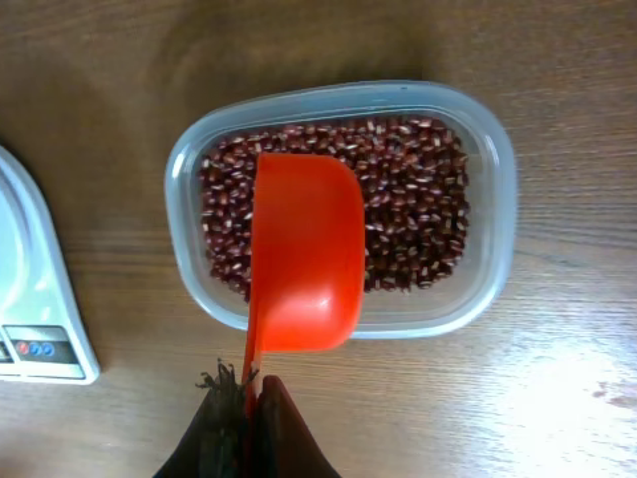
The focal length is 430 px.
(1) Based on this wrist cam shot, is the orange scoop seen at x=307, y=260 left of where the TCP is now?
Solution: No
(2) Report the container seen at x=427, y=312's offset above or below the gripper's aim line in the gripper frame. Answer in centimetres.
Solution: down 4.8
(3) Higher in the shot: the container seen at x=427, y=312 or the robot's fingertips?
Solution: The container seen at x=427, y=312
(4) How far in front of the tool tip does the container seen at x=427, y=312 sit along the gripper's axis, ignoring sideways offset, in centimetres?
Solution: 10.4
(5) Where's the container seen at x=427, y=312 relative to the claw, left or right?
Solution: right
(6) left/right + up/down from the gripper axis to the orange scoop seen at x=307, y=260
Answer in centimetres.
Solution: right 1.2 / up 2.6
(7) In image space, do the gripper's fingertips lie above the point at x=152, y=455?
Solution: Yes
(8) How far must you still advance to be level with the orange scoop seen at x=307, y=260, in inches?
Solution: 0.6
